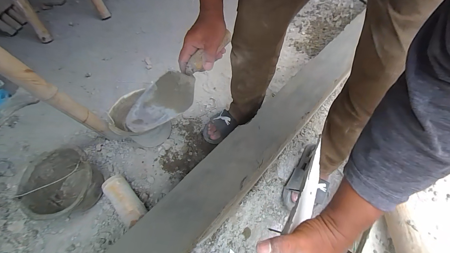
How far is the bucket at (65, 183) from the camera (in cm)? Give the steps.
Edges: (20, 181), (104, 181)
True span ≈ 28.2 cm
Span in pixels = 104 - 20 = 84 px
Focal length ≈ 210 px
Distance = focal length * true span / span in pixels = 210 * 28.2 / 84 = 70.5 cm
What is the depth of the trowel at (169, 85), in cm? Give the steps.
Edges: (125, 123), (203, 68)
True span ≈ 18.2 cm
Span in pixels = sqrt((203 - 125)^2 + (123 - 68)^2) = 95 px
Distance = focal length * true span / span in pixels = 210 * 18.2 / 95 = 40.2 cm
